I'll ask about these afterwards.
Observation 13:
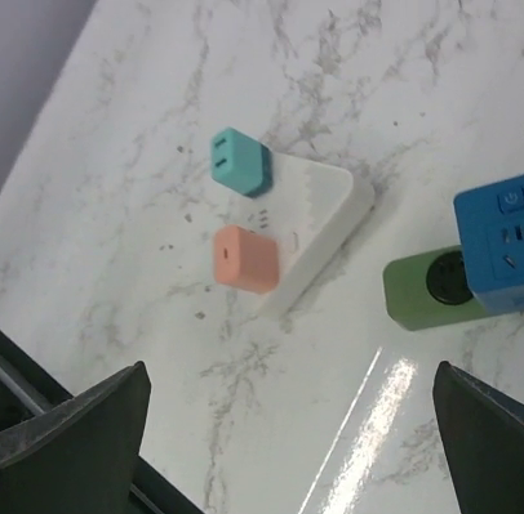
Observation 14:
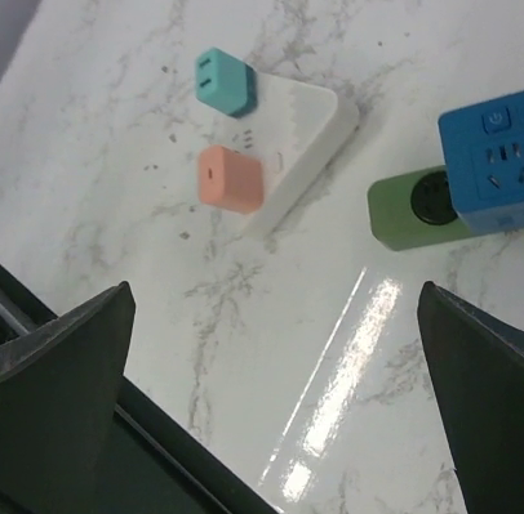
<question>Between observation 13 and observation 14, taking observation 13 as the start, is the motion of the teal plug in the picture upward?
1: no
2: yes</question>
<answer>2</answer>
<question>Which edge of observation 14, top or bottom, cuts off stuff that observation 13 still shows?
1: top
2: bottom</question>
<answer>1</answer>
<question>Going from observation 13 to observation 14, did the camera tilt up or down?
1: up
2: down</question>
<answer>2</answer>
